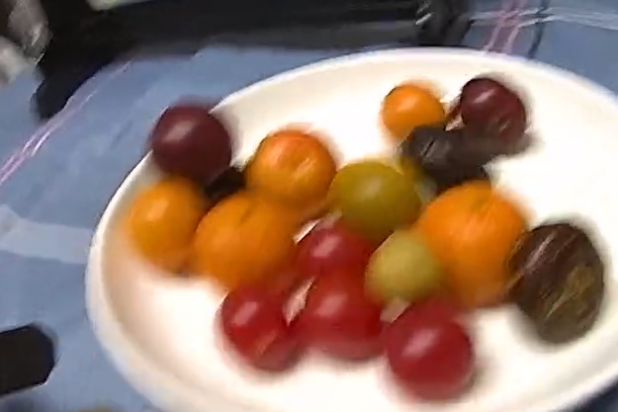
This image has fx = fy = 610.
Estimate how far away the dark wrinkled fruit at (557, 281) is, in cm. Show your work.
Physical size: about 4.1 cm
Opposite edges: (557, 222), (557, 343)
Apparent size = 343 - 222 = 121 px
Depth = focal length * physical size / apparent size = 610 * 4.1 / 121 = 20.7 cm
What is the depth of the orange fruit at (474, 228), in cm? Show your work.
Physical size: about 4.2 cm
Opposite edges: (452, 188), (507, 288)
Apparent size = sqrt((507 - 452)^2 + (288 - 188)^2) = 114 px
Depth = focal length * physical size / apparent size = 610 * 4.2 / 114 = 22.5 cm
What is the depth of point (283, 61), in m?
0.437
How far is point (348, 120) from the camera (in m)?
0.330
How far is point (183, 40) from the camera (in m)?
0.458
